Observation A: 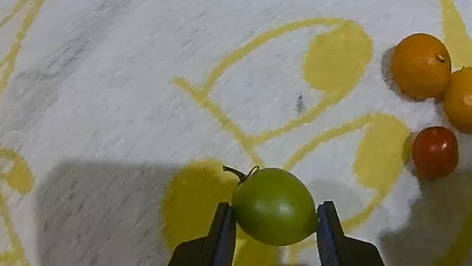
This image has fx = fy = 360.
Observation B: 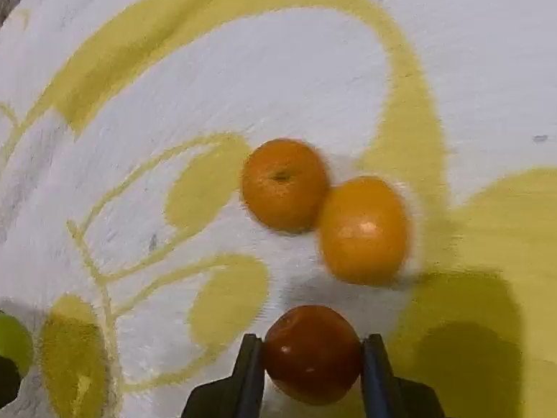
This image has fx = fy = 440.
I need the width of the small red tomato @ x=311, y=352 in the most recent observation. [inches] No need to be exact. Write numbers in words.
one inch

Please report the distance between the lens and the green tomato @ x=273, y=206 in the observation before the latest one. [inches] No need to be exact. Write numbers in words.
five inches

